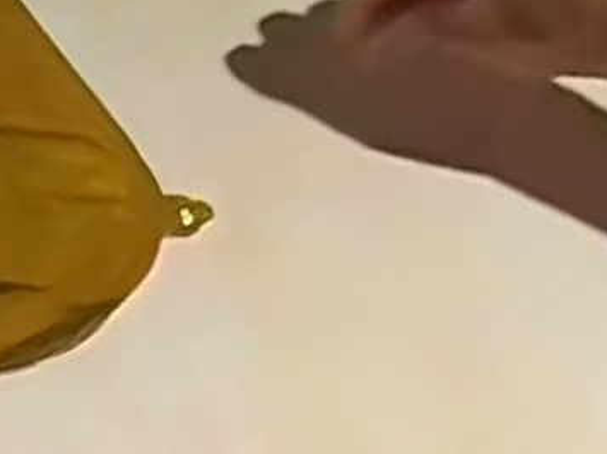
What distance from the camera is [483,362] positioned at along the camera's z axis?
37.1 centimetres

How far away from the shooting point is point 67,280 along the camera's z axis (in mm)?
378

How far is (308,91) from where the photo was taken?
1.478ft

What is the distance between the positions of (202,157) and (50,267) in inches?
2.75

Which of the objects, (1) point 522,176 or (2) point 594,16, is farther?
(1) point 522,176

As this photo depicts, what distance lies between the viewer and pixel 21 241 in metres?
0.39

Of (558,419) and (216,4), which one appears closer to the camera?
(558,419)

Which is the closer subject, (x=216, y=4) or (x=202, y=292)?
(x=202, y=292)

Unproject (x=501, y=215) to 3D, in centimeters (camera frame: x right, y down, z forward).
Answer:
(6.7, -0.4, 40.6)

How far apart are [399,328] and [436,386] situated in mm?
22

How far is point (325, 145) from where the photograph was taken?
426 mm

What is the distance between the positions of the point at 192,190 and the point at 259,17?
98 millimetres

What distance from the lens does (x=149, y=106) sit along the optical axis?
43.6cm

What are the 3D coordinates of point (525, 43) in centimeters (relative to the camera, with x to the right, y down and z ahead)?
(6.8, -5.6, 36.7)

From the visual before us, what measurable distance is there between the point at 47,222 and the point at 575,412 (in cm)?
17.9

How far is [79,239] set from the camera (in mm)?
390

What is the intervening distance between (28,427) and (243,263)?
3.48 inches

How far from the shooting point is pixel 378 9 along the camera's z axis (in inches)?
15.63

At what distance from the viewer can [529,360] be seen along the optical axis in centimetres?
37.4

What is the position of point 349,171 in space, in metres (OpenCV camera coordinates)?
(0.016, -0.019, 0.417)

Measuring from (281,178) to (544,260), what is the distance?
93mm
